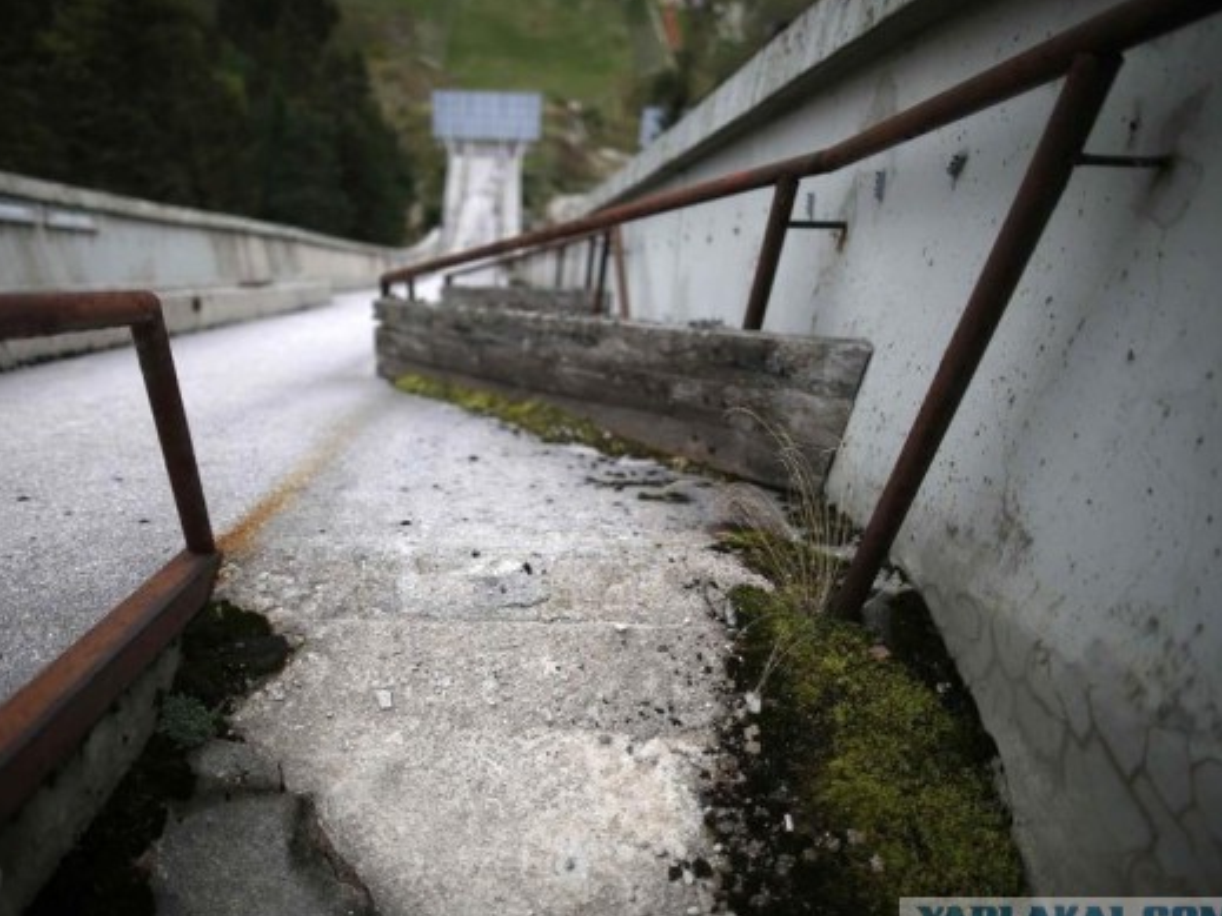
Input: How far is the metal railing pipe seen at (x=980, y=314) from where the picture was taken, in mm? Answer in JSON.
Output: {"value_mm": 1163}
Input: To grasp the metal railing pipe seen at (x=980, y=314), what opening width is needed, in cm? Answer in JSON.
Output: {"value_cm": 5.1}
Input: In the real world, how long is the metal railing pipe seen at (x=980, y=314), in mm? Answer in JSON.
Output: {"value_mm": 880}
